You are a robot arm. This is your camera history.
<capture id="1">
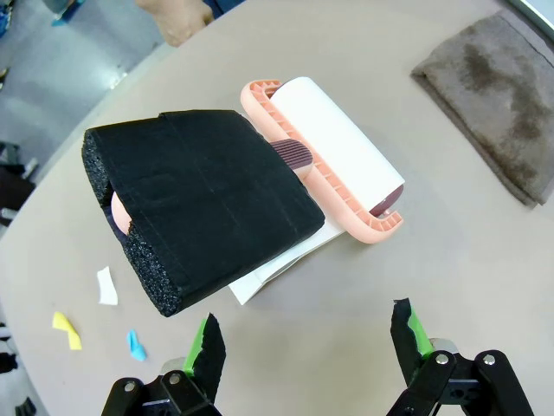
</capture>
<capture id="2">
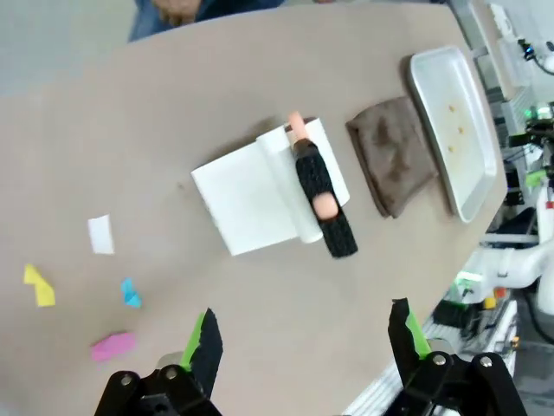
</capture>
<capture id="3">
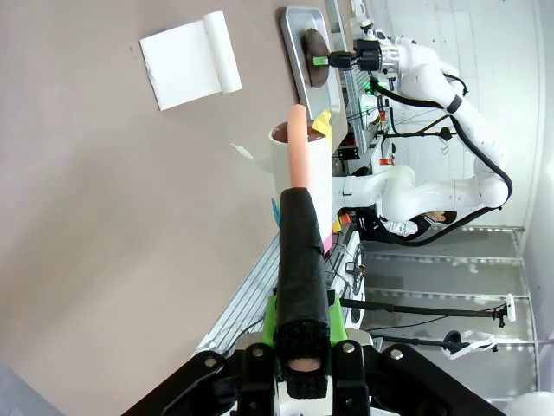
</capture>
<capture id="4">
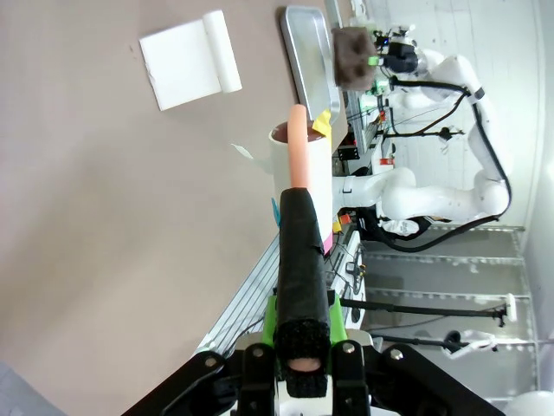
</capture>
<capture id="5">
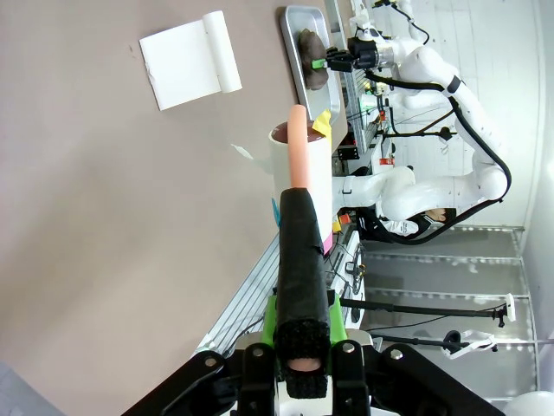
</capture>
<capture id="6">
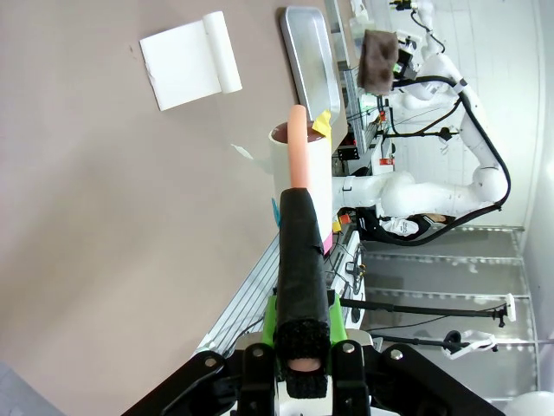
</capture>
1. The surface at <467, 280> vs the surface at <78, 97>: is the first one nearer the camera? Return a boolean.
false
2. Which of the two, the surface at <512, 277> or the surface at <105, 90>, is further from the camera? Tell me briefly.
The surface at <512, 277> is farther.
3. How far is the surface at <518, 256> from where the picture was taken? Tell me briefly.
The depth is 313.6 cm.
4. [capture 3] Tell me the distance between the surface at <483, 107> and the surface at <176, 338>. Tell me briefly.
377.5 cm or so.
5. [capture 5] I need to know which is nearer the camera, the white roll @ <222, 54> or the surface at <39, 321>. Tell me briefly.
The surface at <39, 321> is closer to the camera.
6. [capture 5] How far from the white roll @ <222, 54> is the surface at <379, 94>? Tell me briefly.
Close to 193.1 cm.
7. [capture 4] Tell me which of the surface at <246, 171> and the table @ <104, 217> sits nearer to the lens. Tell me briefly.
Looks like the table @ <104, 217>.
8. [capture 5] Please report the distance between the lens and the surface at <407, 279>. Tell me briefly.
About 349.6 cm.
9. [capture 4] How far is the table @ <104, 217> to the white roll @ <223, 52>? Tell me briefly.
Best guess: 24.3 cm.
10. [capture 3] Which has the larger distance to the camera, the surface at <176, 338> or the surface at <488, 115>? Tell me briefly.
The surface at <488, 115> lies farther out.
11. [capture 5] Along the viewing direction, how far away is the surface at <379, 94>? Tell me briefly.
That's 200.5 cm.
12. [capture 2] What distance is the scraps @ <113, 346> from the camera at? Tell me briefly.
About 27.2 cm from the camera.
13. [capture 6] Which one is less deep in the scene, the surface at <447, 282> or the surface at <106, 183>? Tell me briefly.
the surface at <106, 183>
